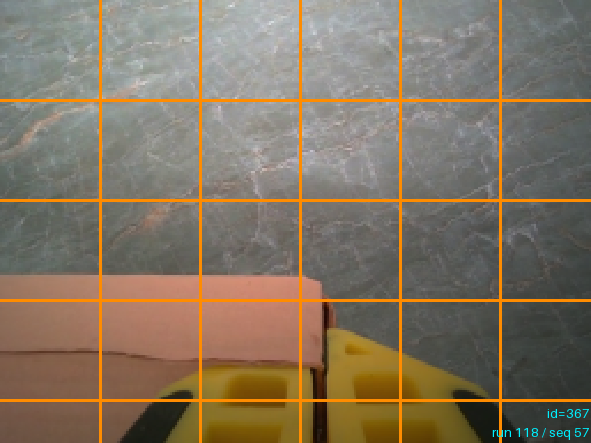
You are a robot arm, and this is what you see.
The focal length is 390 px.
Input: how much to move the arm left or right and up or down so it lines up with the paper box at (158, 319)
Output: left: 3.9 centimetres, up: 0.8 centimetres
